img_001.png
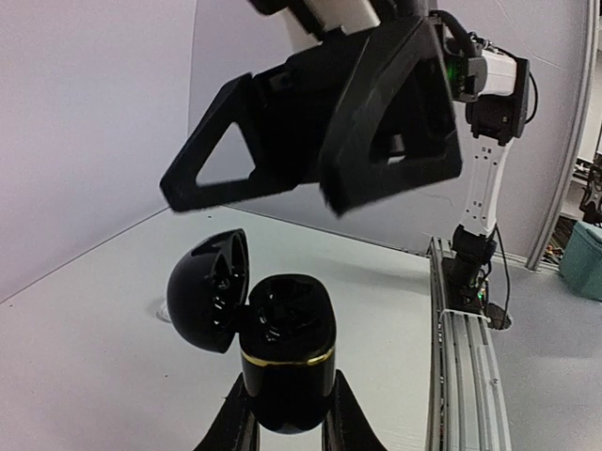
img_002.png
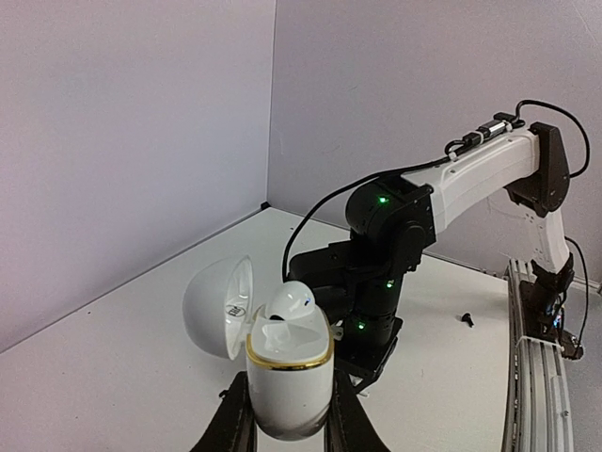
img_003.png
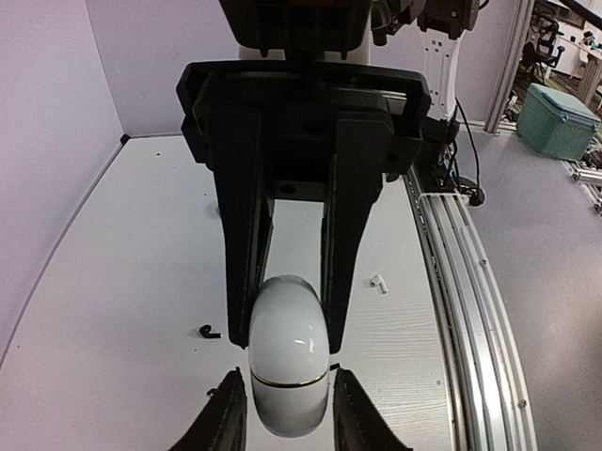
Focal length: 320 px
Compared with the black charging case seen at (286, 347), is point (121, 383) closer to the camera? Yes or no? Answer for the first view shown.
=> no
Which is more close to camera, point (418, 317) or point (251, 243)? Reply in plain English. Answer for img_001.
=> Weighing point (418, 317) against point (251, 243) for camera distance, the nearer is point (418, 317).
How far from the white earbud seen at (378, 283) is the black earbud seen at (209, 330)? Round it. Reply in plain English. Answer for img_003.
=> The distance of the black earbud seen at (209, 330) from the white earbud seen at (378, 283) is about 26 centimeters.
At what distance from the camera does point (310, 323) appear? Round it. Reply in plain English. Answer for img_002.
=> The estimated depth of point (310, 323) from the camera is 8 centimeters.
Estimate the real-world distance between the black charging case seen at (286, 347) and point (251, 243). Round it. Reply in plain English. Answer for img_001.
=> Between the black charging case seen at (286, 347) and point (251, 243), the distance is 68 centimeters.
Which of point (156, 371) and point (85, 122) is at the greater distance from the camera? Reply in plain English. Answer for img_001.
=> Of point (156, 371) and point (85, 122), the one with the larger depth is point (85, 122).
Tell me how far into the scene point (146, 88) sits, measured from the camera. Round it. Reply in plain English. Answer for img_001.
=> The camera is separated from point (146, 88) by 69 centimeters.
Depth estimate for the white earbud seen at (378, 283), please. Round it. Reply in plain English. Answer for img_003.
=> The distance from the camera to the white earbud seen at (378, 283) is 47 centimeters.
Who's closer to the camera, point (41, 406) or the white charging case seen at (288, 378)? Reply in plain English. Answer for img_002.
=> Looking at point (41, 406) and the white charging case seen at (288, 378), the camera sits closer to the white charging case seen at (288, 378).
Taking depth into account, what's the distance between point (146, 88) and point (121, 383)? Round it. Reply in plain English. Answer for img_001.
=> Point (146, 88) and point (121, 383) are 65 centimeters apart.
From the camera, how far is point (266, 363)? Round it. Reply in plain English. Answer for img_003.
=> Point (266, 363) has a depth from the camera of 8 centimeters.
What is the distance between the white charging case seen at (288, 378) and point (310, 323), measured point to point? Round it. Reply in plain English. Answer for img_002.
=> A straight line from the white charging case seen at (288, 378) to point (310, 323) would be 2 centimeters long.
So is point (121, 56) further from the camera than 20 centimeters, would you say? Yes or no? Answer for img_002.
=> yes
